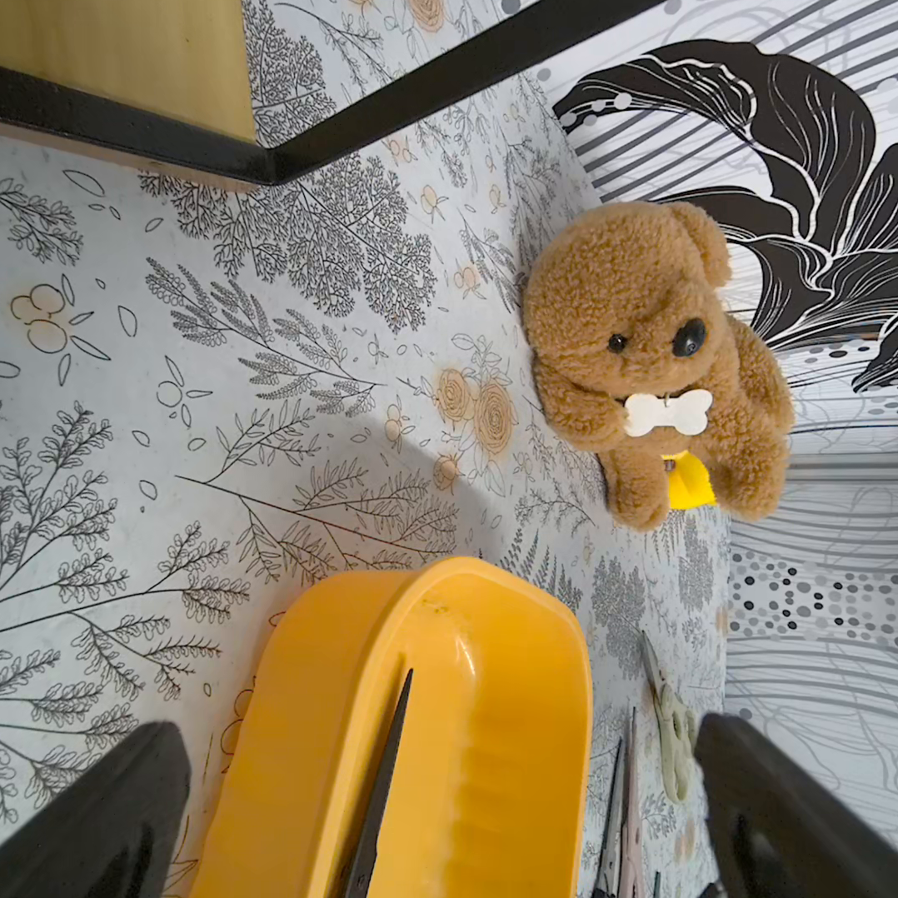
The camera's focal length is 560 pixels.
| tool-frame planar TCP move to the black scissors at 362,866 | Left: 1in, then down: 6in |
| distance from camera to the black scissors at 362,866 | 9in |
